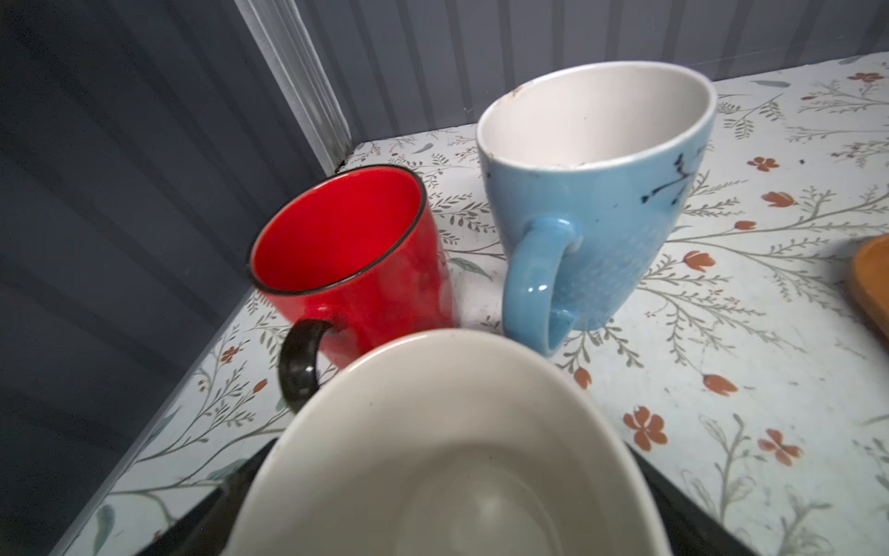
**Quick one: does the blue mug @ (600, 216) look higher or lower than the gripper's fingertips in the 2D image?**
Higher

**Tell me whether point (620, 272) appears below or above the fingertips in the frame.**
Above

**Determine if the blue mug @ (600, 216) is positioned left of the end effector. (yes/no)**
No

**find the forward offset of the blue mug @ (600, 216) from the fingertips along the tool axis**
3.9 centimeters

